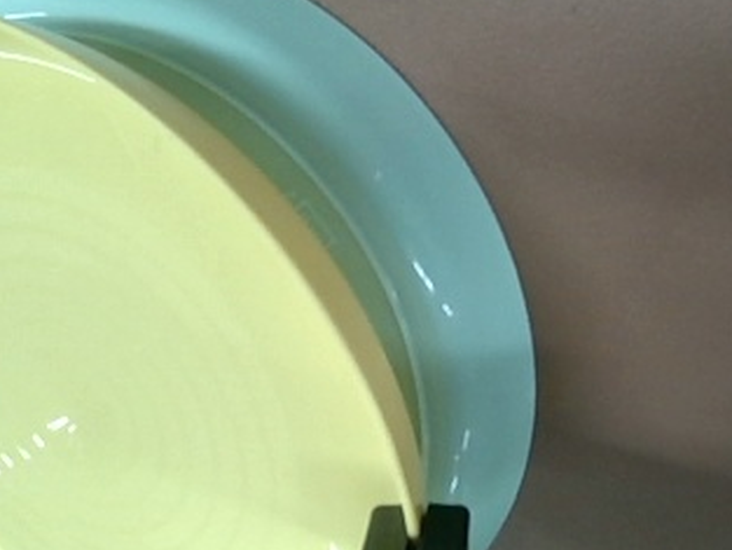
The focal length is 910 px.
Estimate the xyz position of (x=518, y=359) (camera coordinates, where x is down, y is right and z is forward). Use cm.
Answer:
(1.7, 3.1, 18.2)

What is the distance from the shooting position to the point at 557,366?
0.181 meters

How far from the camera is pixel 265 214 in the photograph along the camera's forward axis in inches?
5.67

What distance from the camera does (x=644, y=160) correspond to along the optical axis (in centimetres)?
15.7

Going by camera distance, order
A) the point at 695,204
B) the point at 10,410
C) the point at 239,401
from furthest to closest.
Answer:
the point at 10,410, the point at 239,401, the point at 695,204

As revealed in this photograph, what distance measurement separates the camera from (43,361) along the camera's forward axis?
0.644 ft

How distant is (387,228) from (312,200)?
16 mm

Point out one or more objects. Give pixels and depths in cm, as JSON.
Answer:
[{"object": "yellow plate", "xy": [38, 373], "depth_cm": 19.9}, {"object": "green plate", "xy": [433, 258], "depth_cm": 18.1}]

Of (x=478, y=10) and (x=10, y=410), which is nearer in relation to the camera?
(x=478, y=10)

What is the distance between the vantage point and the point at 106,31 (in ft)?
0.642

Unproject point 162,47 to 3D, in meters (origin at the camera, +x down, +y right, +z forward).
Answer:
(-0.047, -0.041, 0.191)

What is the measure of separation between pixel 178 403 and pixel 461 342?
0.057m

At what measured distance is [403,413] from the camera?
0.152 m

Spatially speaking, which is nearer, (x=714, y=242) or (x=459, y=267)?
(x=714, y=242)

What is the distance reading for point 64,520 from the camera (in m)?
0.214

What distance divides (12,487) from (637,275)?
0.148 m

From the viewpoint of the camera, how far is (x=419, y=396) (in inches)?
7.49

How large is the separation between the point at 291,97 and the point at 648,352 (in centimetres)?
8.6
